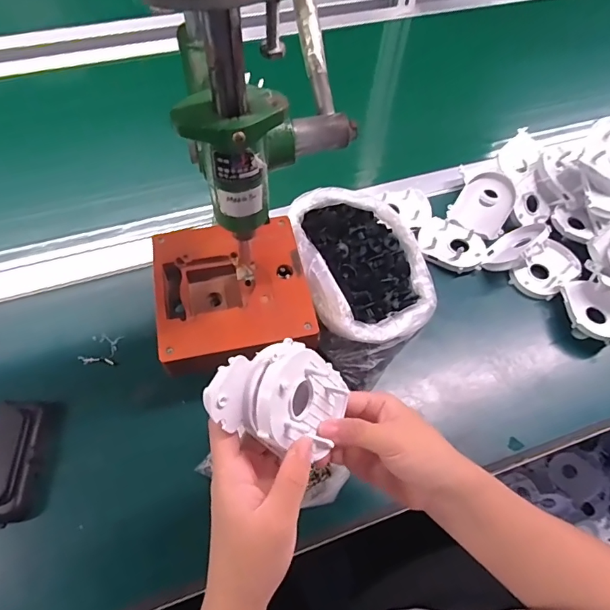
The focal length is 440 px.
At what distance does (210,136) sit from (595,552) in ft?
1.327

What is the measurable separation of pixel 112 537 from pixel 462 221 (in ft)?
1.721

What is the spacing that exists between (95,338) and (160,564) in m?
0.235

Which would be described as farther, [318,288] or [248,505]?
[318,288]

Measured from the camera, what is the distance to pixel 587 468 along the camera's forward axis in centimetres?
75.6

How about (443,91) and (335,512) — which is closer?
(335,512)

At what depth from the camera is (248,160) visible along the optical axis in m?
0.298

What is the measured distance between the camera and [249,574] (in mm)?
244

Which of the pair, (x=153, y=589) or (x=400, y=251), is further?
(x=400, y=251)

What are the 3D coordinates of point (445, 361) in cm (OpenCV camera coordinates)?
(15.4, 6.2, 48.5)

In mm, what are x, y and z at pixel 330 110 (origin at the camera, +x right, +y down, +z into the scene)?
(20, -151, 345)

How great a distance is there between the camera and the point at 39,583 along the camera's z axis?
0.378 metres

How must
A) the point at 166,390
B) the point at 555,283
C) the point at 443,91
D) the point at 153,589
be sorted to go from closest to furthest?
1. the point at 153,589
2. the point at 166,390
3. the point at 555,283
4. the point at 443,91

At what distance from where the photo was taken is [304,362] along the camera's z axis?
0.945ft

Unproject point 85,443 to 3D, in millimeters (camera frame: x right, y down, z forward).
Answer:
(-214, 135, 434)

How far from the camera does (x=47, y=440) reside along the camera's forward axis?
42.5 cm

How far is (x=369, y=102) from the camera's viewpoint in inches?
42.36

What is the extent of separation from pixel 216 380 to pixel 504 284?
16.37 inches

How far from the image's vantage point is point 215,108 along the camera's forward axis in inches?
11.04

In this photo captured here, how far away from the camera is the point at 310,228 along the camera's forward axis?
525mm

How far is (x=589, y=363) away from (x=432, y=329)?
18.3 cm

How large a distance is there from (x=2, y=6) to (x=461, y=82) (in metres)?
1.068

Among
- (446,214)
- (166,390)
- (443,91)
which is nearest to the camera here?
(166,390)
